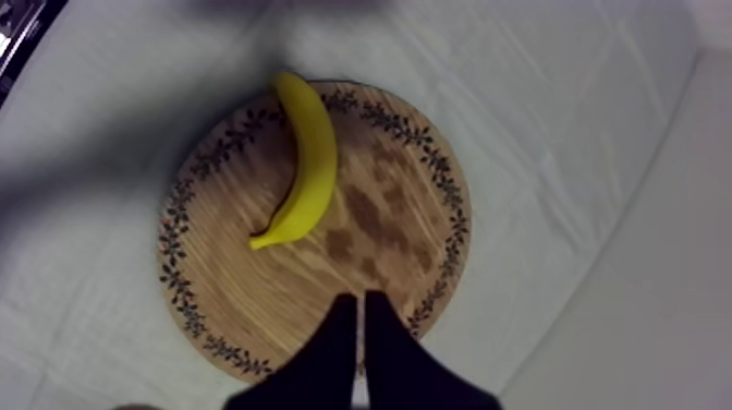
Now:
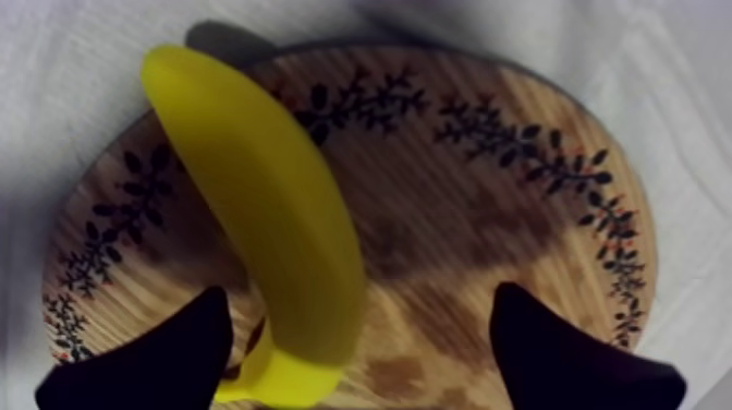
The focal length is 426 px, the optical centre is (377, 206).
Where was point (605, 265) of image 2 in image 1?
[437, 185]
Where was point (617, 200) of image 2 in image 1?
[437, 150]
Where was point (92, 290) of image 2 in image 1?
[206, 175]
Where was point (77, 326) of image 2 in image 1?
[187, 198]
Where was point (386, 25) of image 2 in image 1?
[345, 77]
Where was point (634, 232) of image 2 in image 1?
[449, 168]
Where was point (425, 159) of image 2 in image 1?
[356, 126]
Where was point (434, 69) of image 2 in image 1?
[361, 92]
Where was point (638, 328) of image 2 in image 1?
[467, 230]
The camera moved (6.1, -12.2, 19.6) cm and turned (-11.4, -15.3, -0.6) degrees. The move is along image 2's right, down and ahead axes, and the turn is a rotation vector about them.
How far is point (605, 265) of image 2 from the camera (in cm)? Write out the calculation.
In image 1: (437, 185)
Lens distortion: too large to triangulate
Depth by eye ≈ 16.7 cm
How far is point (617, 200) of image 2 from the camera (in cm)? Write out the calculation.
In image 1: (437, 150)
Lens distortion: too large to triangulate
Depth by eye ≈ 14.9 cm
